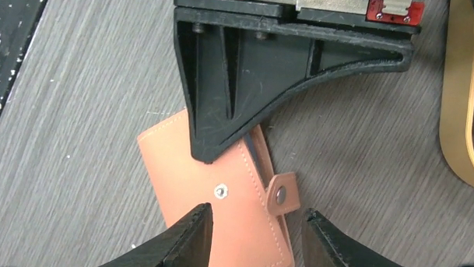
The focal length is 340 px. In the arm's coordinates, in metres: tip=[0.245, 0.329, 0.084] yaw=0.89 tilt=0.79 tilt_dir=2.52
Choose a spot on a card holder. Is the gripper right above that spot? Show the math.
Card holder: pixel (251, 194)
Where the gripper would land: (260, 200)
Gap right in the image ~ -0.006 m
Gap up in the image ~ 0.003 m
Image right, in the arm's axes = (cos(yaw), sin(yaw)) = (cos(0.89), sin(0.89)) = (0.629, 0.777)
Image up, in the arm's axes = (-sin(yaw), cos(yaw)) = (-0.777, 0.629)
Move = gap right * image right + gap up * image up = -0.006 * (0.629, 0.777) + 0.003 * (-0.777, 0.629) = (-0.006, -0.003) m
New position = tip + move = (0.245, 0.329) + (-0.006, -0.003) = (0.239, 0.326) m
Length of the move = sqrt((-0.006)**2 + (-0.003)**2) = 0.007 m
Lined up (within 0.02 m)? 0.007 < 0.02, so yes
